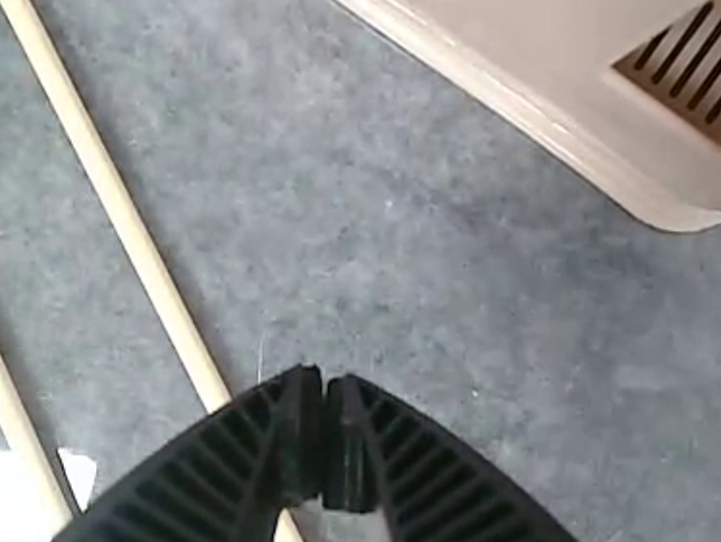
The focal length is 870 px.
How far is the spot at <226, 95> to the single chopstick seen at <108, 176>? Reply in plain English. It's about 3.0 centimeters.
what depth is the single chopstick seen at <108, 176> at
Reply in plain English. Depth: 18.6 centimeters.
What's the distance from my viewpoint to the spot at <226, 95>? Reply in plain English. That's 18.7 centimeters.
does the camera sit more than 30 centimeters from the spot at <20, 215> no
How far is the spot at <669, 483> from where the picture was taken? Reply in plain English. Roughly 19.1 centimeters.
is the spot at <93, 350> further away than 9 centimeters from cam yes
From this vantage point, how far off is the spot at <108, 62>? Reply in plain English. The spot at <108, 62> sits about 18.7 centimeters away.
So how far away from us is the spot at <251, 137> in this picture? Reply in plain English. I'd estimate 18.7 centimeters.
